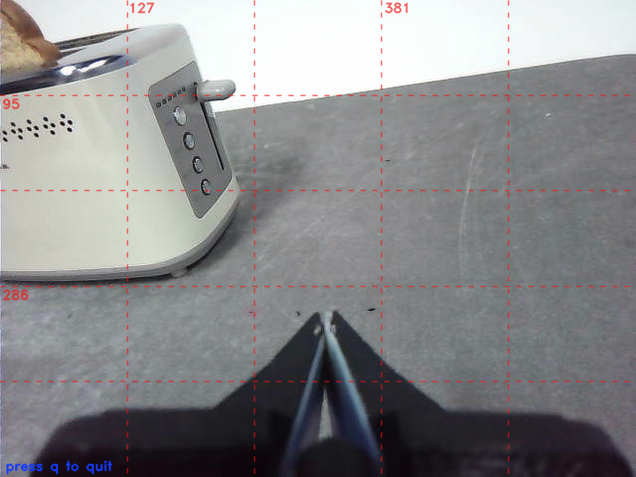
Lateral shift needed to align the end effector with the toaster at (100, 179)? Left: 6.3 inches.
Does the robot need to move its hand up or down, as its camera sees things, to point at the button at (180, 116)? Up.
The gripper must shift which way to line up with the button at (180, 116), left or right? Left.
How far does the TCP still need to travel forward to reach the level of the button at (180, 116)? ~9.9 inches.
